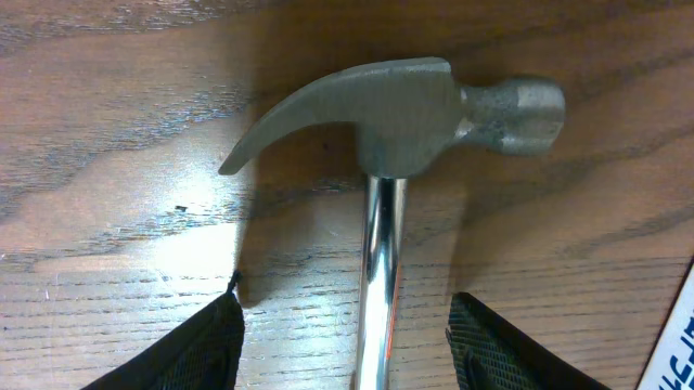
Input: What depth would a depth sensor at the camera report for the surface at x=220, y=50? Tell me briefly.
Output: The surface at x=220, y=50 sits about 7.5 centimeters away.
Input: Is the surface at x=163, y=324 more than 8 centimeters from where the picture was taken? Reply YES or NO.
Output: YES
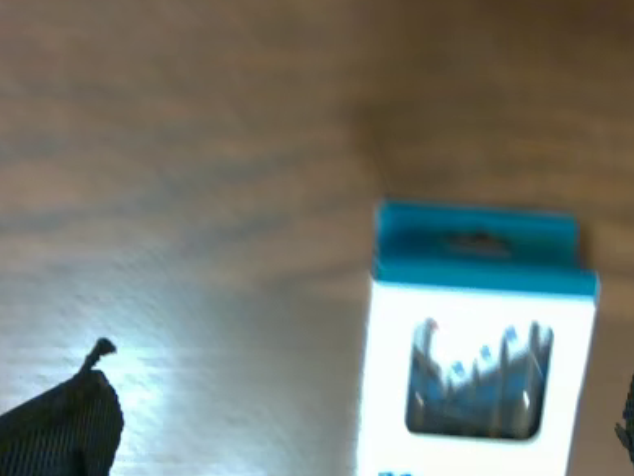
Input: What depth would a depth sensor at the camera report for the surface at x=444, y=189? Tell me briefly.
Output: The surface at x=444, y=189 sits about 18.8 centimeters away.
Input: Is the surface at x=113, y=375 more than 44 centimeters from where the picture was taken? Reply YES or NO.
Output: NO
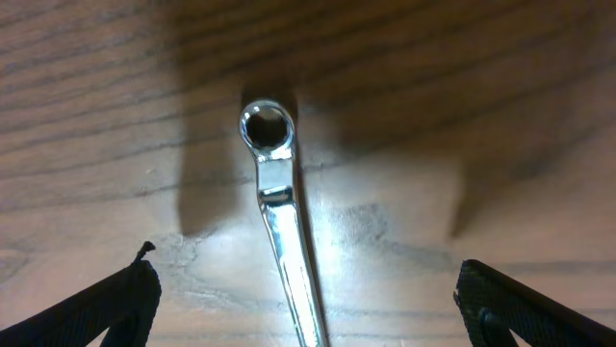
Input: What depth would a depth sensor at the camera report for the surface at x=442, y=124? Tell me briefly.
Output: The surface at x=442, y=124 sits about 9.0 centimeters away.
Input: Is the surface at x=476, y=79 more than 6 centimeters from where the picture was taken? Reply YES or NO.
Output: YES
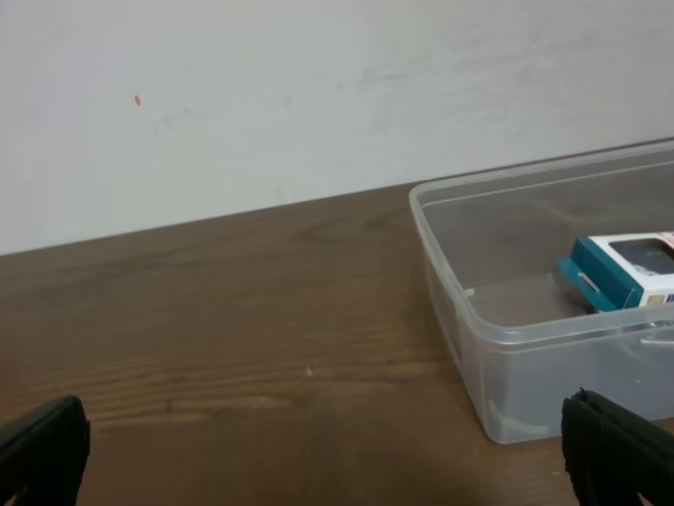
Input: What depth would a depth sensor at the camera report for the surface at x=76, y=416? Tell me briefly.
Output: The surface at x=76, y=416 sits about 8.4 centimeters away.
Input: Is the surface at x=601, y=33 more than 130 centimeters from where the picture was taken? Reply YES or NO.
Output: NO
